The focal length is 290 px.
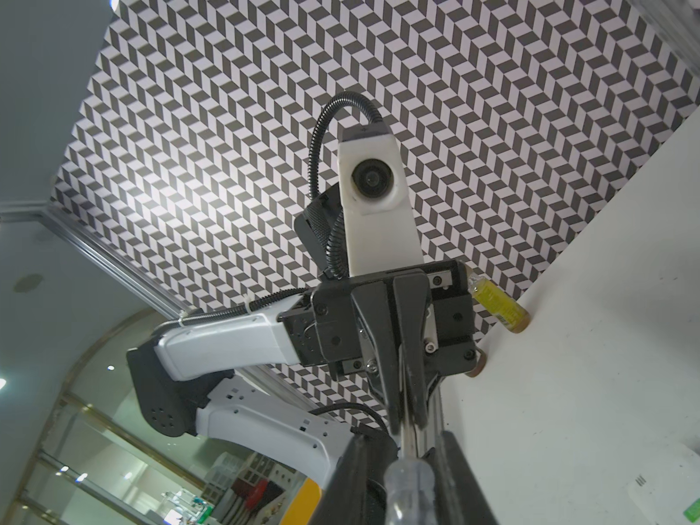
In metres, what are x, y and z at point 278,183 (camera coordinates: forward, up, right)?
(0.631, 0.151, -0.138)

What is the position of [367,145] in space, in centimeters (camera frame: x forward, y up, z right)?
(16.1, 5.9, 1.1)

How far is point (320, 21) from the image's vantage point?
1.779ft

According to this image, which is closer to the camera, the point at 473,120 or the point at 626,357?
the point at 626,357

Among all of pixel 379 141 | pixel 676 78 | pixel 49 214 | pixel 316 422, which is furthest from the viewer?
pixel 49 214

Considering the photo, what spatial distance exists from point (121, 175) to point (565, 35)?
0.886 metres

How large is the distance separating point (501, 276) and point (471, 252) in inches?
3.21

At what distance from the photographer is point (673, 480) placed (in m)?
0.176

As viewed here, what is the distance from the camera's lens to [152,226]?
71.2cm

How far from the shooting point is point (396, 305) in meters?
0.148

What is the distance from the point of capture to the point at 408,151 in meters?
0.563

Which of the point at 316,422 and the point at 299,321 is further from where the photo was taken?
the point at 316,422

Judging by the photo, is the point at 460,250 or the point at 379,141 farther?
the point at 460,250

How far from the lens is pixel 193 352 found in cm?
35.2

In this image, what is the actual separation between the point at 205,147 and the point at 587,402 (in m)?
0.736

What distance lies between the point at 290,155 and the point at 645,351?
1.997 ft

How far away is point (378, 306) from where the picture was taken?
148mm

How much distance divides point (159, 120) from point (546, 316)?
782mm

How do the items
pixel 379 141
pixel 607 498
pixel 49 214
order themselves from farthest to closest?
pixel 49 214 → pixel 607 498 → pixel 379 141

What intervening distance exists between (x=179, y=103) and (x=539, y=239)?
29.52 inches

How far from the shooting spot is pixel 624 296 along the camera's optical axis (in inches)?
11.88

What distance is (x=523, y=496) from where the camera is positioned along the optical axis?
28.0 centimetres

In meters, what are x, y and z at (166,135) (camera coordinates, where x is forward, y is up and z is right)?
(0.650, 0.234, -0.357)
